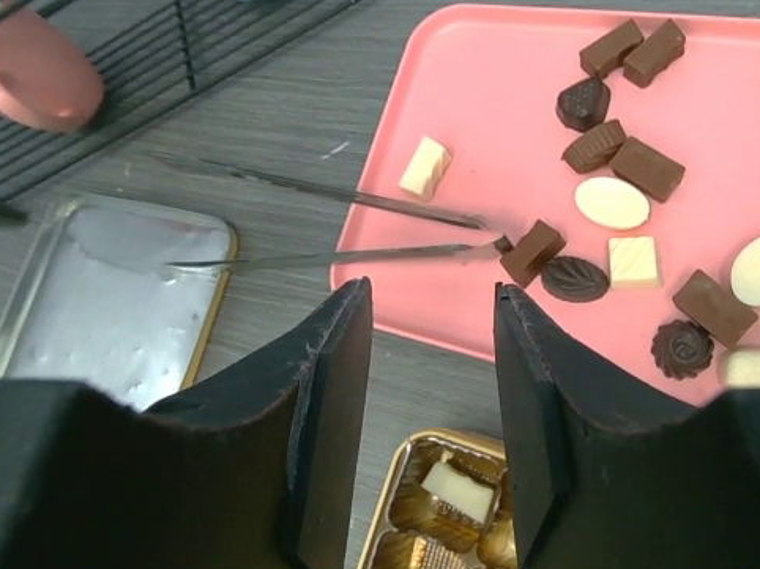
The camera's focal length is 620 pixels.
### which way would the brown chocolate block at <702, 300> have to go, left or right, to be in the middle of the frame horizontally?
left

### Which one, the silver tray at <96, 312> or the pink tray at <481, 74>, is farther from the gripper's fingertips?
the silver tray

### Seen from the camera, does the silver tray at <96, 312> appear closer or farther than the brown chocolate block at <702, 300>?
farther

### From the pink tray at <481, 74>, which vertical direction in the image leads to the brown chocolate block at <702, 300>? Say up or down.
down

